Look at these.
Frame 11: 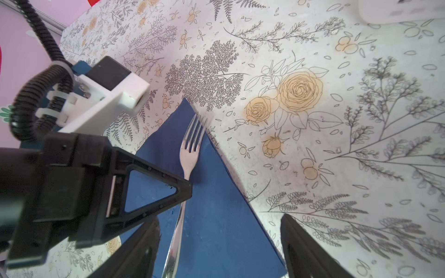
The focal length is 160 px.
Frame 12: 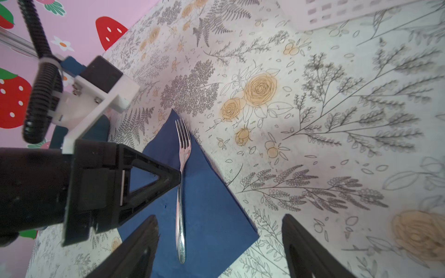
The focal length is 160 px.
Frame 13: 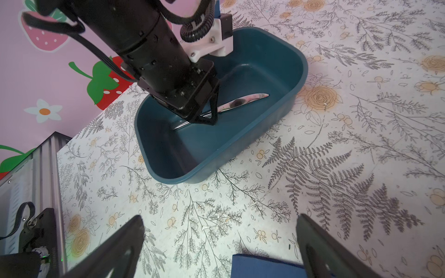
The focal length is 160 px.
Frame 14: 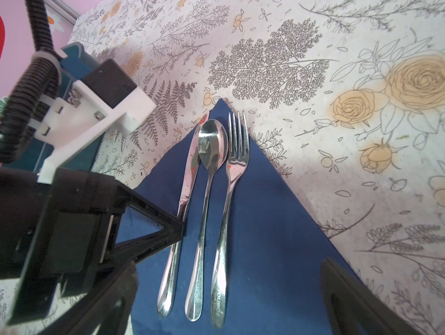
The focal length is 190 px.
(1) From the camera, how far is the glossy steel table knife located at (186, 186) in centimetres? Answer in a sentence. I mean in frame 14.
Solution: The glossy steel table knife located at (186, 186) has a depth from the camera of 19.4 cm.
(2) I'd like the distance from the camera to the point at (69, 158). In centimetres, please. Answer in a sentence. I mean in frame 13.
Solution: In camera coordinates, the point at (69, 158) has a depth of 36.7 cm.
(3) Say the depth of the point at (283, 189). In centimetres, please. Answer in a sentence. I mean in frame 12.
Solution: The photo places the point at (283, 189) at a depth of 14.5 cm.
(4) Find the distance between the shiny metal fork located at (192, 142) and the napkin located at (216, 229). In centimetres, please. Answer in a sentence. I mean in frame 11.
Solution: The real-world distance between the shiny metal fork located at (192, 142) and the napkin located at (216, 229) is approximately 9.4 cm.
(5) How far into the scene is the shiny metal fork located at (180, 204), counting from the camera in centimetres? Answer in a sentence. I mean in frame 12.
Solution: The photo places the shiny metal fork located at (180, 204) at a depth of 19.8 cm.
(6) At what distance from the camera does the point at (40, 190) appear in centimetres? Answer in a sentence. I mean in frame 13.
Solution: From the look of it, the point at (40, 190) is 34.8 cm from the camera.
